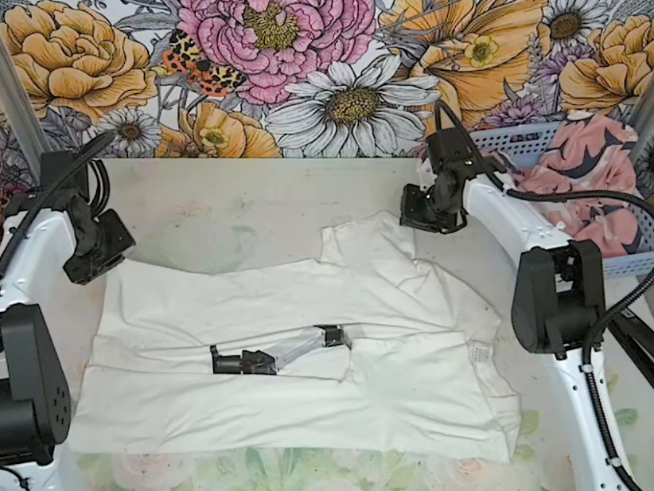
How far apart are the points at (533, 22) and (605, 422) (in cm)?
66.9
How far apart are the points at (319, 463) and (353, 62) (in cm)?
67.7
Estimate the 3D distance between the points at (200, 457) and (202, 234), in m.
0.418
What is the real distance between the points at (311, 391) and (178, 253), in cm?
35.8
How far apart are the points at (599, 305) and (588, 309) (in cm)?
1.5
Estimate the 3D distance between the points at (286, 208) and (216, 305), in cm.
24.8
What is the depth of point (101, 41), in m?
1.059
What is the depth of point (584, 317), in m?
0.710
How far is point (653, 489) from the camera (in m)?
0.831
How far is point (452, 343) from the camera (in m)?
0.970
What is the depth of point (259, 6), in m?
1.016
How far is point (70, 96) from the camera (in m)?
1.148
